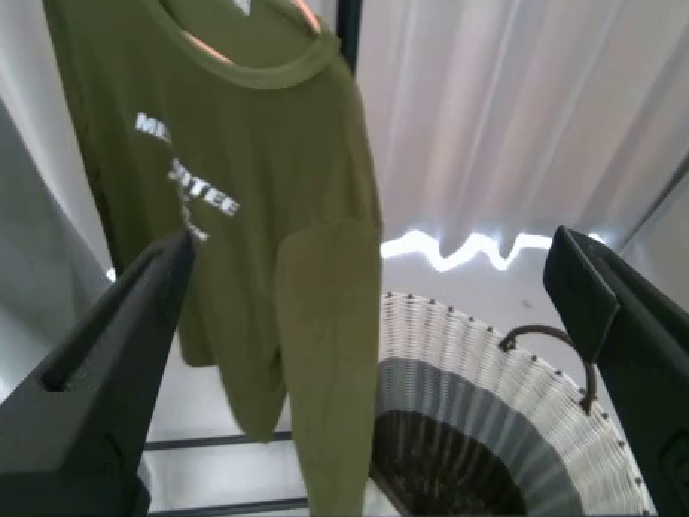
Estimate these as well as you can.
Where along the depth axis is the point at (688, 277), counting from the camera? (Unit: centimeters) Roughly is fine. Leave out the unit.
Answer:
121
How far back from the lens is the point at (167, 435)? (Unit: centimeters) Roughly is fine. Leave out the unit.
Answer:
105
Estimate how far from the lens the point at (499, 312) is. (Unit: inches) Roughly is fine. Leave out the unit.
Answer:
53
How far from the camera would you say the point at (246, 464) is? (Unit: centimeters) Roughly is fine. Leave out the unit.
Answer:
103
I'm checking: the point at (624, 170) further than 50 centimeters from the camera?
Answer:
Yes.
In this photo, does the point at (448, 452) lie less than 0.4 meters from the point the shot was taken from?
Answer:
No.
